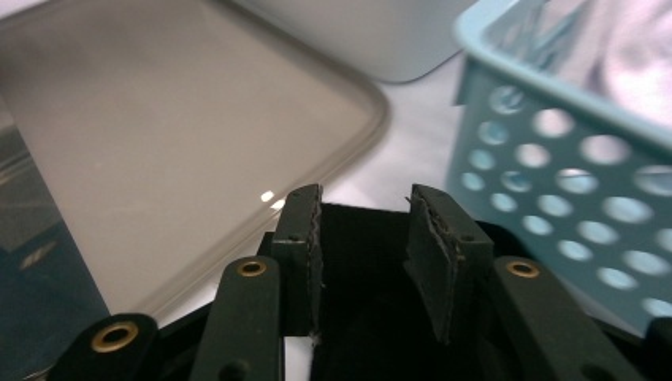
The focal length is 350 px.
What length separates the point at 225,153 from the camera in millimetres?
193

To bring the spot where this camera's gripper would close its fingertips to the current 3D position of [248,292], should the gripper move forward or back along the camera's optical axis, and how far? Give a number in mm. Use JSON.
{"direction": "back", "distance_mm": 49}

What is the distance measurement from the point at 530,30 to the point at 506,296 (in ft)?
0.41

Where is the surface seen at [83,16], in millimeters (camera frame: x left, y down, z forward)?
(210, -146, 286)

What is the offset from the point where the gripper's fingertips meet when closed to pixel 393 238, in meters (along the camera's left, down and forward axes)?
(-0.017, 0.012, 0.036)

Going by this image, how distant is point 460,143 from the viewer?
0.14m

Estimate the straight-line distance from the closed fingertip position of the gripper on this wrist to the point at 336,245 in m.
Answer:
0.04

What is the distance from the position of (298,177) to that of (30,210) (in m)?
0.14

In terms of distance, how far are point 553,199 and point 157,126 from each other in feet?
0.69

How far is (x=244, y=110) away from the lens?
8.36 inches

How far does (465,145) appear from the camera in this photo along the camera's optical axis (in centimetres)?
13.7

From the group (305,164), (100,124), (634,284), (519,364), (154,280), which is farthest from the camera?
(100,124)

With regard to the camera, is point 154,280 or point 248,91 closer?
point 154,280

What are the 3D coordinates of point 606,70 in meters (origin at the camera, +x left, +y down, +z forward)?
(-0.132, -0.058, 0.165)

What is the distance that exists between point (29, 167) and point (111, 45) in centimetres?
11.8

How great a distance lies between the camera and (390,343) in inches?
4.59

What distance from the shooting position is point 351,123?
0.20 metres

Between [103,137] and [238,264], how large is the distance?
0.606ft

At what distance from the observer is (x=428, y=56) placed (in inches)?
8.02

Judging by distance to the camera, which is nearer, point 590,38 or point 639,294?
point 639,294

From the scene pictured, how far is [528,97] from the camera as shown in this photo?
3.96 inches

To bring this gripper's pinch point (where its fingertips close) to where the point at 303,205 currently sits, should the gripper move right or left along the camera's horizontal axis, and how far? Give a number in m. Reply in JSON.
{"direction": "left", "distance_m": 0.017}

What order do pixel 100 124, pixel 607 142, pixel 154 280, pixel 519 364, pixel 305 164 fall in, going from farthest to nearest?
pixel 100 124 > pixel 305 164 > pixel 154 280 > pixel 607 142 > pixel 519 364

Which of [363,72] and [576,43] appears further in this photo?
[363,72]

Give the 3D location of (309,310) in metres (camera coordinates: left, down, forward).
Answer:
(0.005, 0.026, 0.074)

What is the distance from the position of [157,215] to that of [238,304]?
134mm

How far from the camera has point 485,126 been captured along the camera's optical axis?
0.400 ft
